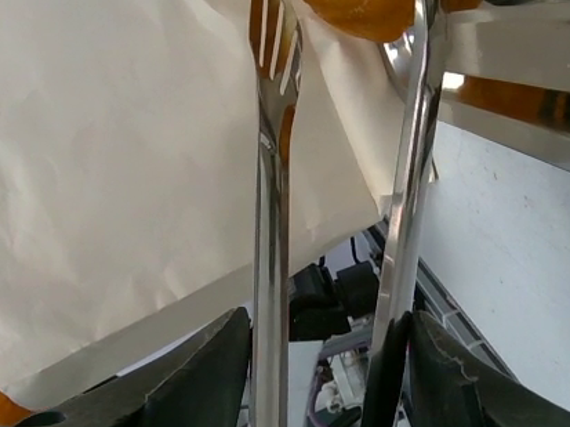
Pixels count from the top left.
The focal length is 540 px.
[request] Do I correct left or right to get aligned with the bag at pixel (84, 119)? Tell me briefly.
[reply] Compared with the jaws, the bag at pixel (84, 119) is off to the left.
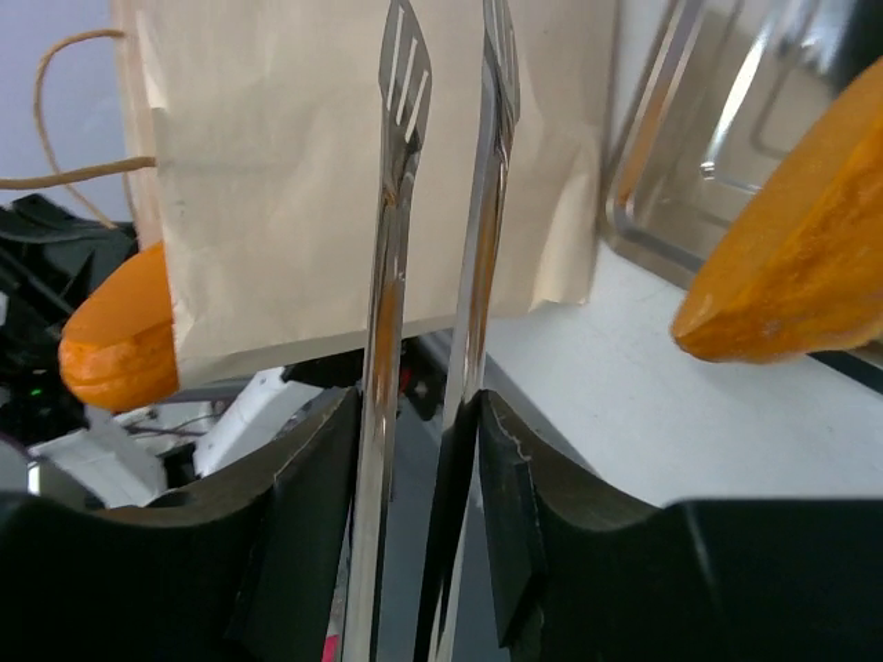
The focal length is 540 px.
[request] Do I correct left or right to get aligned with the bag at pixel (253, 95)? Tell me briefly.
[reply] Compared with the jaws, the bag at pixel (253, 95) is off to the left.
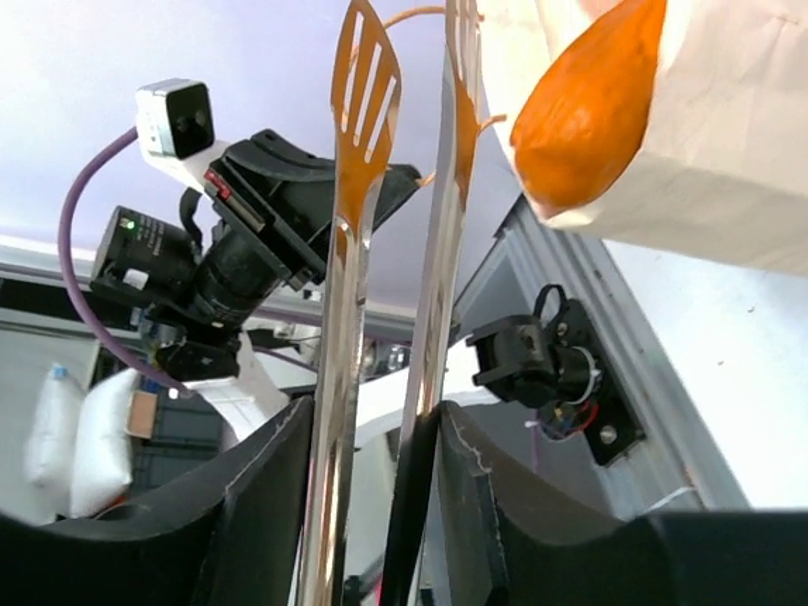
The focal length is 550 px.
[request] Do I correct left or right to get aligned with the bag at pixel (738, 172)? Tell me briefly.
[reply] Compared with the jaws, the bag at pixel (738, 172) is off to the right.
